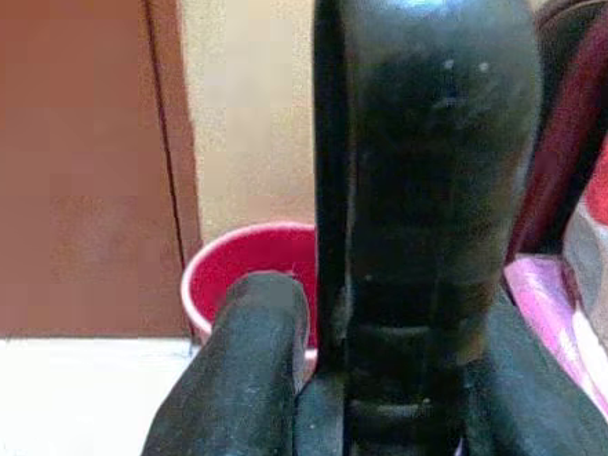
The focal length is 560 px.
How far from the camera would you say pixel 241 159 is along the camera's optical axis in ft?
2.62

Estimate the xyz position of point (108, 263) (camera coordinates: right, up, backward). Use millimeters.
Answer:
(-315, -57, -896)

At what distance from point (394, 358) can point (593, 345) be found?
618mm

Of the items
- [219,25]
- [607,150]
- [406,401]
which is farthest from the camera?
[219,25]

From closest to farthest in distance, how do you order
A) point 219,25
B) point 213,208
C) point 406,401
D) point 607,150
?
point 406,401 < point 607,150 < point 219,25 < point 213,208

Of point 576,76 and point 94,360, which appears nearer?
point 576,76

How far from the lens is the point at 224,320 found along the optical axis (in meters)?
0.07

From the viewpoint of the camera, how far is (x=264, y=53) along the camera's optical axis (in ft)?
2.31

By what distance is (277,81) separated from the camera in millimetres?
728

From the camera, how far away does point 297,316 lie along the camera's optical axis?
7.8cm

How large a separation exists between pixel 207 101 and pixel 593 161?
0.48 metres

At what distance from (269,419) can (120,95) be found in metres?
0.74

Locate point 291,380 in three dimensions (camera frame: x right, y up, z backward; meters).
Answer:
(-0.001, -0.019, -0.067)

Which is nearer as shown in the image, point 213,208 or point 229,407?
point 229,407

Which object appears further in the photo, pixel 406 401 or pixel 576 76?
pixel 576 76

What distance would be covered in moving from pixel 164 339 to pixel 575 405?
3.288ft

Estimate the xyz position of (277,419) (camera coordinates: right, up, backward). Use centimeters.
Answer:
(-0.3, -2.1, -6.1)

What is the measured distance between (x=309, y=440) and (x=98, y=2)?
706 mm

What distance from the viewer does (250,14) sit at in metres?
0.67

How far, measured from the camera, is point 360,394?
0.06 m

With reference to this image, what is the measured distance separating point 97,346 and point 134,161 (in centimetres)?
38.6

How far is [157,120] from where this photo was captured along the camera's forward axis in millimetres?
761

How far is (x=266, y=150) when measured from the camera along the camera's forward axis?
31.12 inches
